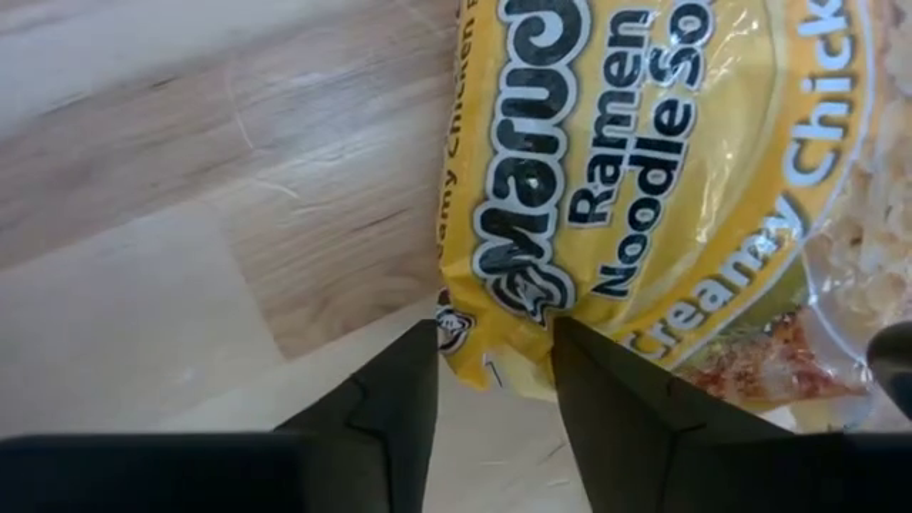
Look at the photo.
With the gripper as reference, the yellow ramen packet sits to the right.
In this image, the depth of the yellow ramen packet is roughly 0.09 meters.
Aiming the end effector at the yellow ramen packet requires, in the camera image, a move up.
